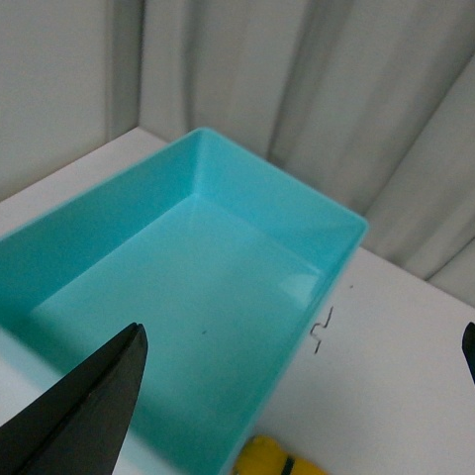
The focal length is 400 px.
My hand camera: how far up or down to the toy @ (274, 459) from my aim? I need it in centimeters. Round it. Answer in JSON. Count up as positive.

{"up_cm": -26}

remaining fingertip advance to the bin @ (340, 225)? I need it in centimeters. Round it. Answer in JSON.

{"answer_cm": 33}

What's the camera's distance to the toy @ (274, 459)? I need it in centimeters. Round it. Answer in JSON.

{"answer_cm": 33}

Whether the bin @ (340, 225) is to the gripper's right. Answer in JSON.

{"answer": true}

